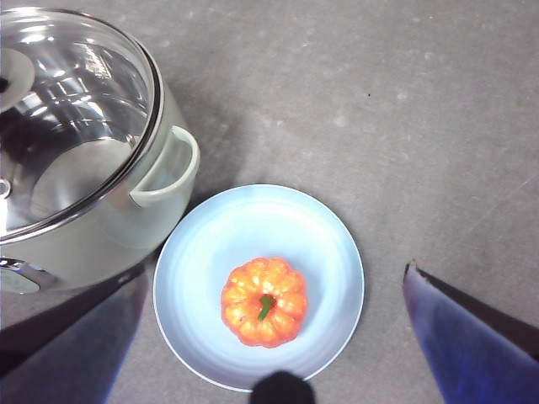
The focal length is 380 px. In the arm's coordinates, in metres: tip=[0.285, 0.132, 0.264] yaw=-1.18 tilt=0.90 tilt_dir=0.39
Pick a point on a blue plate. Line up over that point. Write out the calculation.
Blue plate: at (210, 243)
Going straight down, the gripper lands at: (273, 365)
Gap right in the picture ≈ -0.066 m
Gap up in the picture ≈ 0.117 m
Picture right, in the arm's axes = (cos(yaw), sin(yaw)) = (cos(-1.18), sin(-1.18)) = (0.381, -0.925)
Picture up, in the arm's axes = (-sin(yaw), cos(yaw)) = (0.925, 0.381)
Move = gap right × picture right + gap up × picture up = -0.066 × (0.381, -0.925) + 0.117 × (0.925, 0.381) = (0.083, 0.106) m
Target = tip + move = (0.285, 0.132) + (0.083, 0.106) = (0.368, 0.238) m
Distance to move = √(0.083² + 0.106²) = 0.135 m
Lined up before moving (within 0.02 m)? 0.135 ≥ 0.02, so no
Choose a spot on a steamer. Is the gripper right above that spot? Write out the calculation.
Steamer: at (127, 226)
Going straight down, the gripper lands at: (273, 365)
Gap right in the picture ≈ -0.123 m
Gap up in the picture ≈ 0.096 m
Picture right, in the arm's axes = (cos(yaw), sin(yaw)) = (cos(-1.18), sin(-1.18)) = (0.381, -0.925)
Picture up, in the arm's axes = (-sin(yaw), cos(yaw)) = (0.925, 0.381)
Move = gap right × picture right + gap up × picture up = -0.123 × (0.381, -0.925) + 0.096 × (0.925, 0.381) = (0.042, 0.150) m
Target = tip + move = (0.285, 0.132) + (0.042, 0.150) = (0.327, 0.282) m
Distance to move = √(0.042² + 0.150²) = 0.156 m
Lined up (within 0.02 m)? 0.156 ≥ 0.02, so no
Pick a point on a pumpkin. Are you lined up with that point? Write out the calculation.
Pumpkin: at (264, 301)
Going straight down, the gripper lands at: (273, 365)
Gap right in the picture ≈ -0.008 m
Gap up in the picture ≈ 0.042 m
Picture right, in the arm's axes = (cos(yaw), sin(yaw)) = (cos(-1.18), sin(-1.18)) = (0.381, -0.925)
Picture up, in the arm's axes = (-sin(yaw), cos(yaw)) = (0.925, 0.381)
Move = gap right × picture right + gap up × picture up = -0.008 × (0.381, -0.925) + 0.042 × (0.925, 0.381) = (0.036, 0.023) m
Target = tip + move = (0.285, 0.132) + (0.036, 0.023) = (0.321, 0.155) m
Distance to move = √(0.036² + 0.023²) = 0.043 m
Lined up (within 0.02 m)? 0.043 ≥ 0.02, so no
